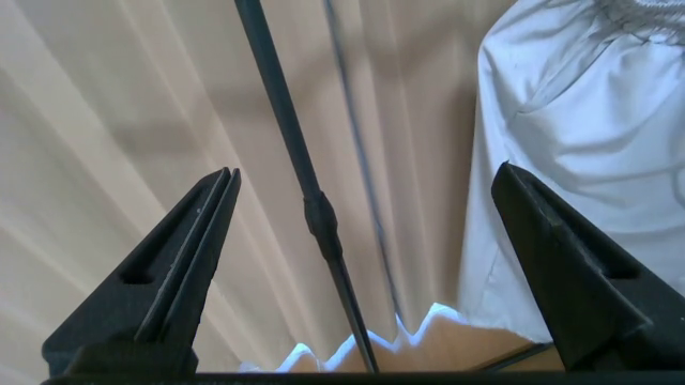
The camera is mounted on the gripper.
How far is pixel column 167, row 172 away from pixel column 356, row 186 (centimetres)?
33.2 centimetres
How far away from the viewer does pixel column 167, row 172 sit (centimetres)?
59.0 centimetres
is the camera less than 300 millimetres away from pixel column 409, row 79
No
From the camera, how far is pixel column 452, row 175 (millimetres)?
725 millimetres
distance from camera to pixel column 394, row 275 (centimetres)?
83.6 centimetres
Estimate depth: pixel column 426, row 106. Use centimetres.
63.6 centimetres
